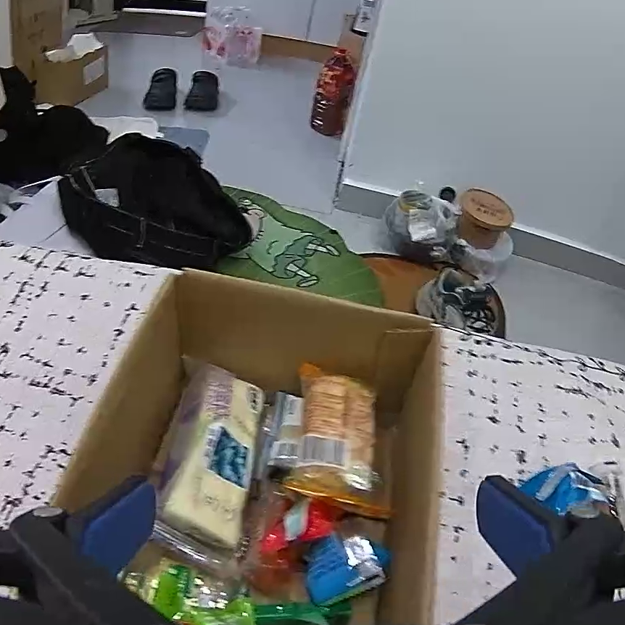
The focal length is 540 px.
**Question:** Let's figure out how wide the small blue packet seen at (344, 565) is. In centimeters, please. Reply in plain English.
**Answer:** To fit around the small blue packet seen at (344, 565), the fingers should spread 4.3 cm.

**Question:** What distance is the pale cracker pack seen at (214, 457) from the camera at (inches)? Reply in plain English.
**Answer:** In camera coordinates, the pale cracker pack seen at (214, 457) has a depth of 10.6 in.

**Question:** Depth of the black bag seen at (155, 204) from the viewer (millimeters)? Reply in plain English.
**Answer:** The z-distance from the camera to the black bag seen at (155, 204) is 966 mm.

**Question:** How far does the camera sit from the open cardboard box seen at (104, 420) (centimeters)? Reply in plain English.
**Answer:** The distance from the camera to the open cardboard box seen at (104, 420) is 23.0 cm.

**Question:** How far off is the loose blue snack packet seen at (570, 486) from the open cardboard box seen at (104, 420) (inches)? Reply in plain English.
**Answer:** The open cardboard box seen at (104, 420) and the loose blue snack packet seen at (570, 486) are 10.7 in apart.

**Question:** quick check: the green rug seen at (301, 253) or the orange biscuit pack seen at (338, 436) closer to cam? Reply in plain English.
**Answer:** Comparing the green rug seen at (301, 253) with the orange biscuit pack seen at (338, 436), the nearer to the camera is the orange biscuit pack.

